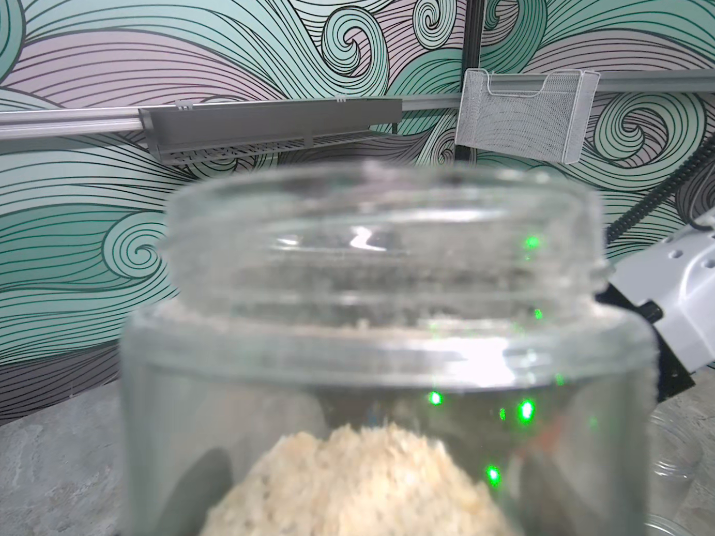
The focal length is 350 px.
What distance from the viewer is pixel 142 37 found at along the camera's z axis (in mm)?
511

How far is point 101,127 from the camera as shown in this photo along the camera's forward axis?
1.710ft

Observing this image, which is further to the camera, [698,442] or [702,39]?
[702,39]

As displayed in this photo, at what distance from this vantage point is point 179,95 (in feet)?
1.831

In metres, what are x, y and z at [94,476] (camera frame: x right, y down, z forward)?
(-0.329, 0.245, 0.448)

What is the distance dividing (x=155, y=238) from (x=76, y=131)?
17.8 cm

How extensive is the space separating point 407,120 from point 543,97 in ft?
0.930

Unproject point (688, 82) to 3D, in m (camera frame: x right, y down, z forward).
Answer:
(0.538, -0.282, 0.542)

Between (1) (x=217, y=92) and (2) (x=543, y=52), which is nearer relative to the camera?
(1) (x=217, y=92)

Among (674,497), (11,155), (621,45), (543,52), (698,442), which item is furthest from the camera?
(543,52)

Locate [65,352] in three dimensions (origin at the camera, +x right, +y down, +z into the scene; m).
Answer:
(-0.475, 0.129, 0.588)

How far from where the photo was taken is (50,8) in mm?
452

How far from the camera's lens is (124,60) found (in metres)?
0.509

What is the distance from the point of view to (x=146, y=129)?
0.457 metres

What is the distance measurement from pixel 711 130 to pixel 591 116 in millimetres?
186

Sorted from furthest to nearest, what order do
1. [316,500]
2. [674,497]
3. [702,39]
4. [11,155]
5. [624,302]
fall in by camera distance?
[702,39], [11,155], [674,497], [624,302], [316,500]

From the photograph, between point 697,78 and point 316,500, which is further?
point 697,78

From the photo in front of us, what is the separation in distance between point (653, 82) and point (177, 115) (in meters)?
0.754

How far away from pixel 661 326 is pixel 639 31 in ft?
2.145

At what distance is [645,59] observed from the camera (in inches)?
23.10

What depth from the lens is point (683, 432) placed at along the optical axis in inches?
18.03

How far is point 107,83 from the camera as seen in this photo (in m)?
0.507

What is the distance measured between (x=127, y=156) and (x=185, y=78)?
0.477 feet
